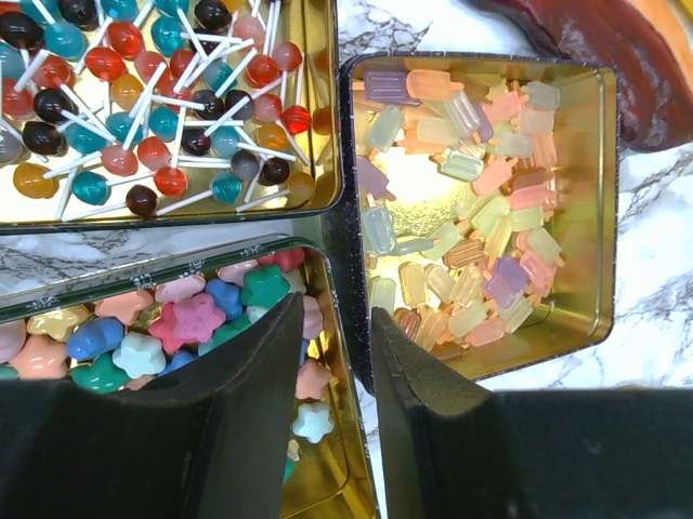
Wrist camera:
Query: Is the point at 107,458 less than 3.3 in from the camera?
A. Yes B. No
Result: A. Yes
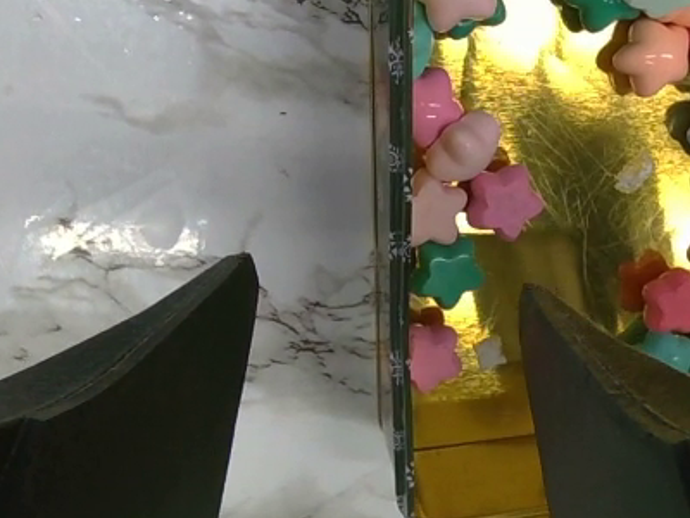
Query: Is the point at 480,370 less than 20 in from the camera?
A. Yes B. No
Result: A. Yes
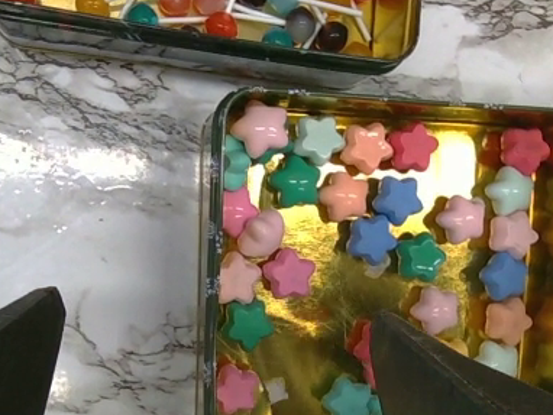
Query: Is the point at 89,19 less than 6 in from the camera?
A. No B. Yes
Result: A. No
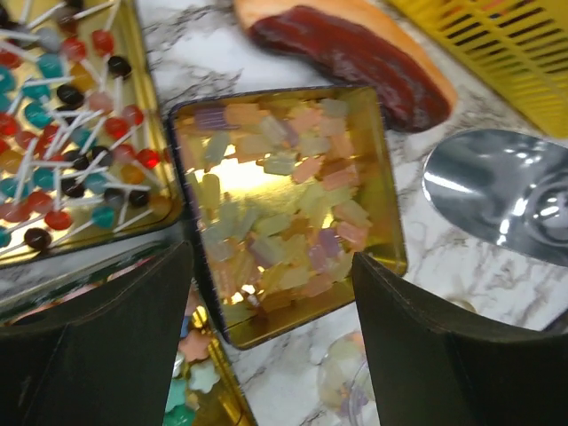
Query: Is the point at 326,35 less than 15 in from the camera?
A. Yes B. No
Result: A. Yes
